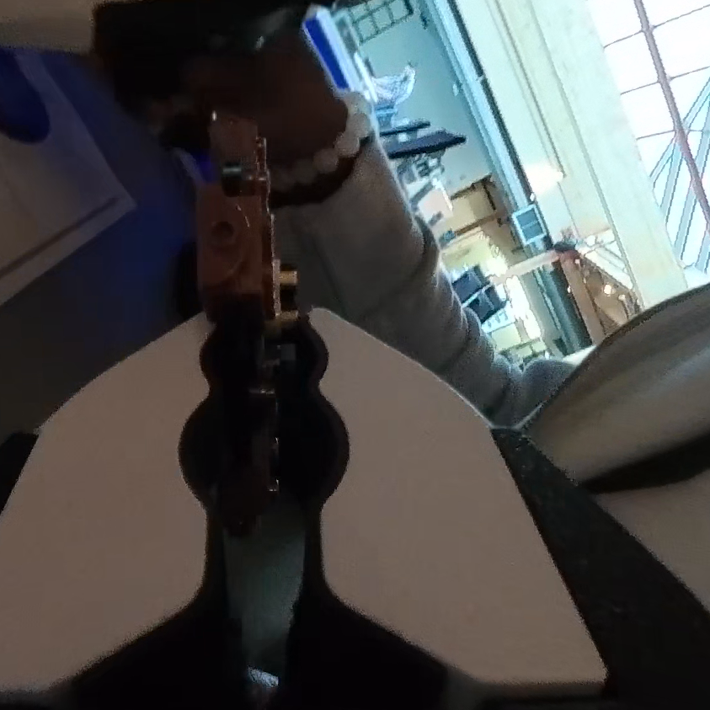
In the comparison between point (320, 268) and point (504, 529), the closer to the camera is point (504, 529).
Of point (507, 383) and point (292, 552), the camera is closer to point (292, 552).
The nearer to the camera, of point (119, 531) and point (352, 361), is point (119, 531).
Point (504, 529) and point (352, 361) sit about 3.9 cm from each other.
